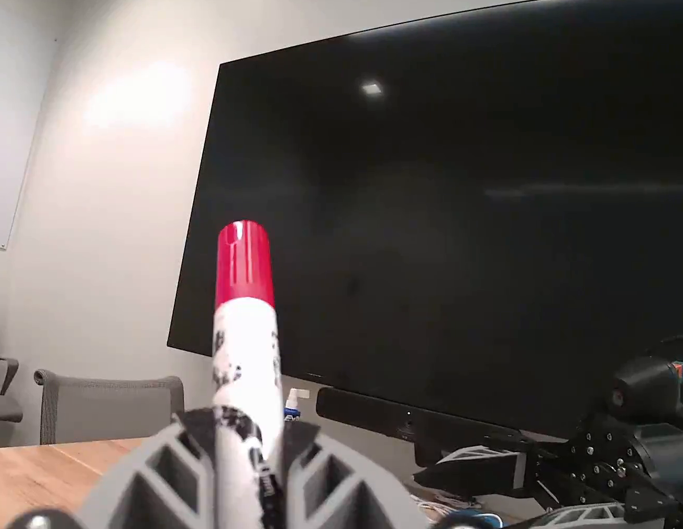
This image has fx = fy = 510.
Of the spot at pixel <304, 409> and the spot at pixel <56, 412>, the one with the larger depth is the spot at pixel <304, 409>.
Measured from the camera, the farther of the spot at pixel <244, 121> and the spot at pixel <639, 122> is the spot at pixel <244, 121>.
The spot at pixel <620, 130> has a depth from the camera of 105.6 cm.
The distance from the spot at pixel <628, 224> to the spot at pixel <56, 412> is 122.4 cm.
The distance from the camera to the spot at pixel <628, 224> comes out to 101.5 cm.
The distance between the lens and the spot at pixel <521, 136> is 114.7 cm.
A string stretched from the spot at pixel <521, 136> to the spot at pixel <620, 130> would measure 19.6 cm.
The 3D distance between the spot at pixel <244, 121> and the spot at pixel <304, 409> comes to 87.1 cm.
